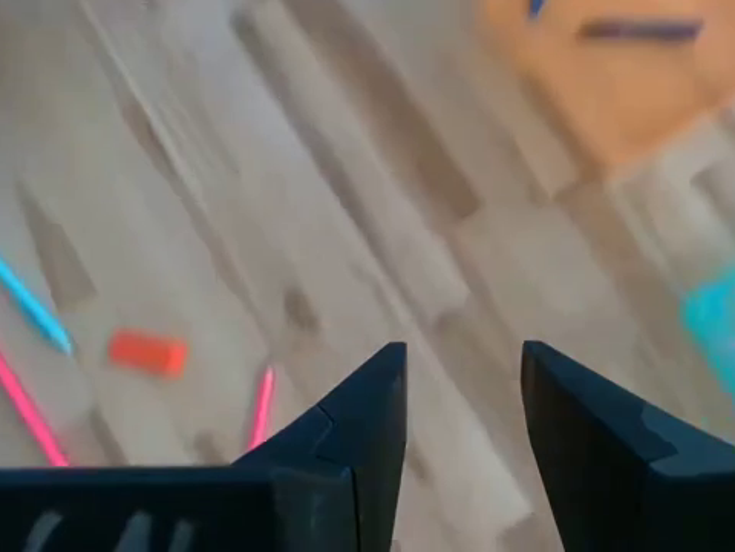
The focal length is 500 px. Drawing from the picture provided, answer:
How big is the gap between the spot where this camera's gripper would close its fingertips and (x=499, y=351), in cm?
24.6

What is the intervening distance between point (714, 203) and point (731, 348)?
0.344 feet

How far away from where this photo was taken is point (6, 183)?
0.404 metres

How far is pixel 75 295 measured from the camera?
1.263ft

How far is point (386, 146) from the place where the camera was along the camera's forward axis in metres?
0.369

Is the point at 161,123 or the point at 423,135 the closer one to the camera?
the point at 423,135

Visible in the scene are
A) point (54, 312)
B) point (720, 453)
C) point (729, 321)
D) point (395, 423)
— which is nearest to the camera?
point (720, 453)

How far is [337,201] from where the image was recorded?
0.369 metres

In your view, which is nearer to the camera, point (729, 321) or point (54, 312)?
point (729, 321)

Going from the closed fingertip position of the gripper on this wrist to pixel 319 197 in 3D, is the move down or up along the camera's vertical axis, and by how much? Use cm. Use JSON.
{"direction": "up", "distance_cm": 7.7}

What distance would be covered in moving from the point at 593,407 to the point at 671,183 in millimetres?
339

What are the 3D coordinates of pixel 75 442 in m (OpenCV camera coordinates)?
(-0.203, 0.117, 0.370)

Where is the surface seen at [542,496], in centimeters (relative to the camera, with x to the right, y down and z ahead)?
(11.9, 14.9, 32.4)

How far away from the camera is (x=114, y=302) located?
38.0cm

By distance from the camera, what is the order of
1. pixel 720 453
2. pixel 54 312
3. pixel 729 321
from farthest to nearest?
pixel 54 312 → pixel 729 321 → pixel 720 453

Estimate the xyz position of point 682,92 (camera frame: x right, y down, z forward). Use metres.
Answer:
(0.235, -0.137, 0.345)

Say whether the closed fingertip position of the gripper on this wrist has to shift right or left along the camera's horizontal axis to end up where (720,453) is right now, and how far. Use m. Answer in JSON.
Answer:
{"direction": "right", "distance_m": 0.021}

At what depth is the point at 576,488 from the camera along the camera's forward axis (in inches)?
2.96

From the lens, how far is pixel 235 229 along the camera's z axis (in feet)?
1.234

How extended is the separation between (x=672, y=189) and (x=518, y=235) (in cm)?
11.9

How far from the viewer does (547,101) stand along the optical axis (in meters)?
0.358

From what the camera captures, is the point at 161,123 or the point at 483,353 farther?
the point at 161,123

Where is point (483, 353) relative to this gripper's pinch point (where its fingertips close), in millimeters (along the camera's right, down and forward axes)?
(59, 35, 234)

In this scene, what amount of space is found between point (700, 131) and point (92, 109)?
45.9 centimetres

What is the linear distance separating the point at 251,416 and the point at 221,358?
0.047 meters

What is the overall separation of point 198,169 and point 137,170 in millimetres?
47

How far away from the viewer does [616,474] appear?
62mm
